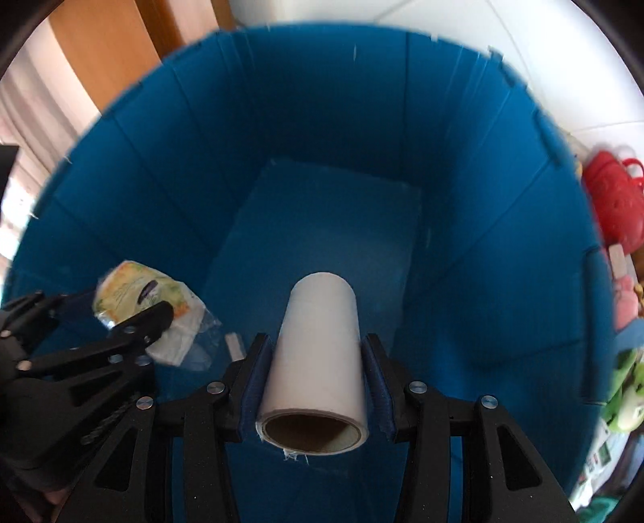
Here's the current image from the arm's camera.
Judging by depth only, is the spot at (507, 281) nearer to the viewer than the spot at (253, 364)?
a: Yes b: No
b
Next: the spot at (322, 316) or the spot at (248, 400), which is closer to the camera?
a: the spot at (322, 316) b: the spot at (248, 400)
b
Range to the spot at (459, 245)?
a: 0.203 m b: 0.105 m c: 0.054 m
a
